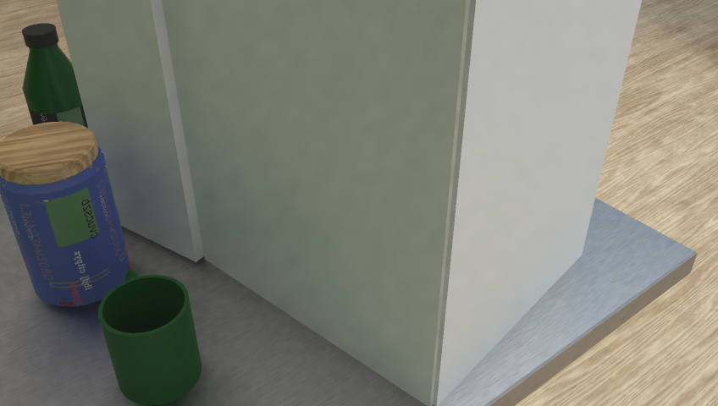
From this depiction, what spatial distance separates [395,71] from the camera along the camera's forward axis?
0.414m

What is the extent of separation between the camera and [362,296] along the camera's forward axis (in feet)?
1.766

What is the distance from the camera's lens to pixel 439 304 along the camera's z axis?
0.482m

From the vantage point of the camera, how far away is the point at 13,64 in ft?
8.326

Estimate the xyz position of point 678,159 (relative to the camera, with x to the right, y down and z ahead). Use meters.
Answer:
(0.905, -0.124, 2.021)

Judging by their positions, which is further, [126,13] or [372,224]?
[126,13]

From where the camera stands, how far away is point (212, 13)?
505 millimetres

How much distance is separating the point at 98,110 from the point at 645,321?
4.076 feet

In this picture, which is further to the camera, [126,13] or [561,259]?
[561,259]

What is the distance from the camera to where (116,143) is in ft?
2.150

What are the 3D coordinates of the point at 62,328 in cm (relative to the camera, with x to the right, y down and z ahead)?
(-25.5, 10.8, 61.3)

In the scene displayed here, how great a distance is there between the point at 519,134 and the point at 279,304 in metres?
0.274

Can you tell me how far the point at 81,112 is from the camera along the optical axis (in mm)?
714

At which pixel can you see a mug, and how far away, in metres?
(157, 352), 0.517 metres

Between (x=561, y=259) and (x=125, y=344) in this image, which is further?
(x=561, y=259)

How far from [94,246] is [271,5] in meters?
0.276

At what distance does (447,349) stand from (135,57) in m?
0.337

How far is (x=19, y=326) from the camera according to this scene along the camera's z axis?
2.018ft
